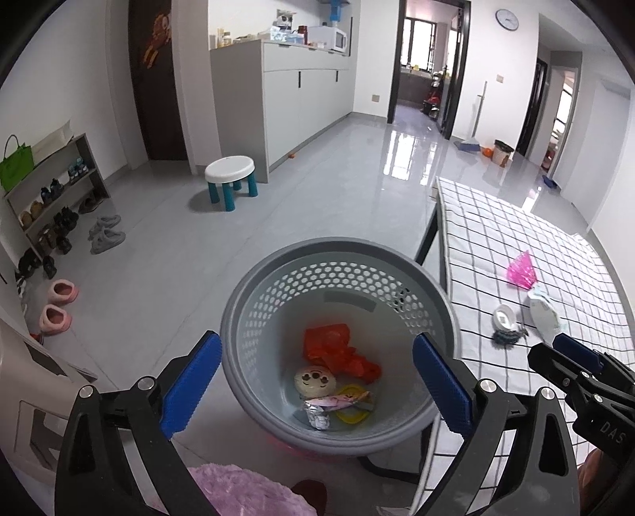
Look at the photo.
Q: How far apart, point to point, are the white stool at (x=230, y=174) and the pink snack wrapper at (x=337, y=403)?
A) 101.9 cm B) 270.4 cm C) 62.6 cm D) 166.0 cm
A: A
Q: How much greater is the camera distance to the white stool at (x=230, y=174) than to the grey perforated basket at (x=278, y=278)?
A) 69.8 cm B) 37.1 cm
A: A
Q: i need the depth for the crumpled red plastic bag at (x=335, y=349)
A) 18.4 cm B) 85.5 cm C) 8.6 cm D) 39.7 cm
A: D
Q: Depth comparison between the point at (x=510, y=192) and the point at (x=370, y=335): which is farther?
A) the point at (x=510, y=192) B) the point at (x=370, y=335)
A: A
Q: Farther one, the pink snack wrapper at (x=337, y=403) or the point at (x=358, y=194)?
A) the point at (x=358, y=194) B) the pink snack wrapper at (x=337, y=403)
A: A
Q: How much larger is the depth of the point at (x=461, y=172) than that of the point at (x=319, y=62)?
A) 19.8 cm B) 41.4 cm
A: B
